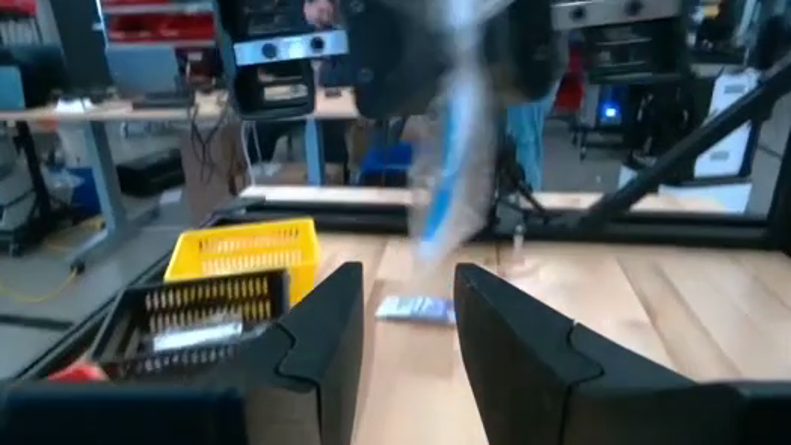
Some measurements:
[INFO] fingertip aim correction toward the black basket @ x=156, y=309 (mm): left by 210; down by 197
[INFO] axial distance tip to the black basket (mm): 302
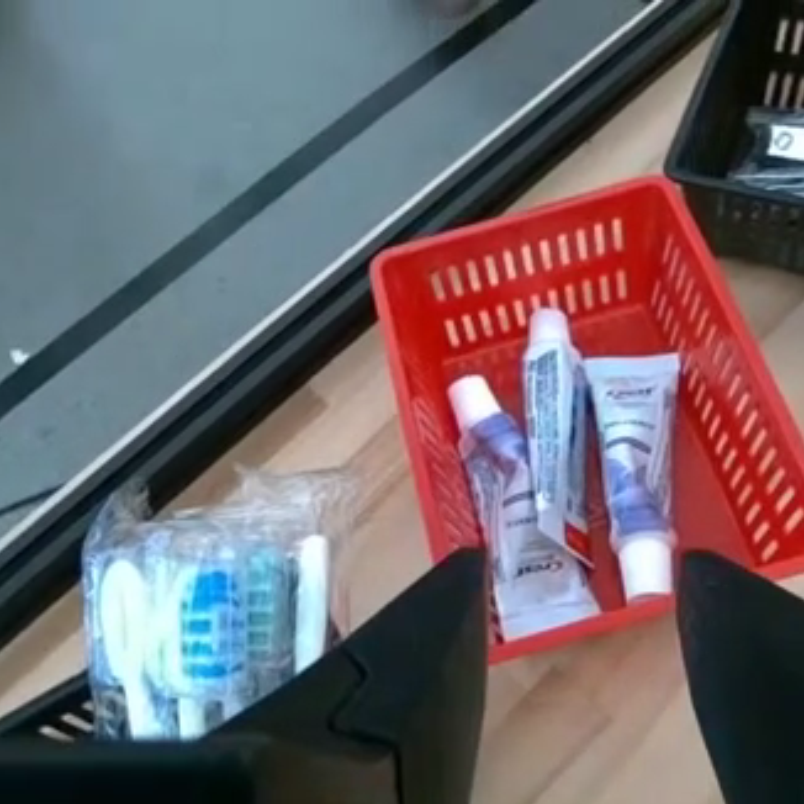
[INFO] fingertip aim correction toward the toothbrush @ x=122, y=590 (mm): left by 111; down by 48
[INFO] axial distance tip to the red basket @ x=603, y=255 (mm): 214
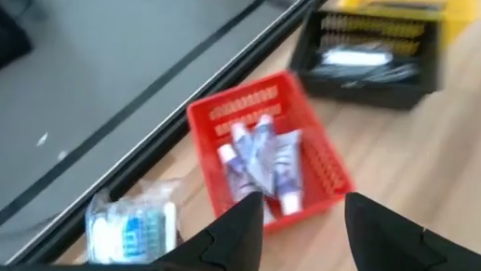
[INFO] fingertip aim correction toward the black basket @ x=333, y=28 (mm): right by 57; up by 77
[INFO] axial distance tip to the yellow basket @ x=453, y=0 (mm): 343
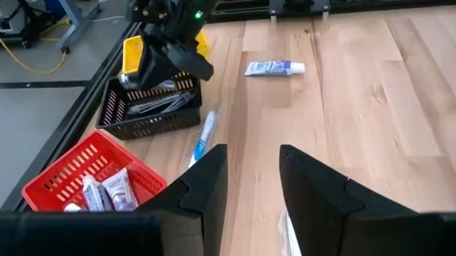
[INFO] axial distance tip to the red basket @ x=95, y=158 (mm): 244
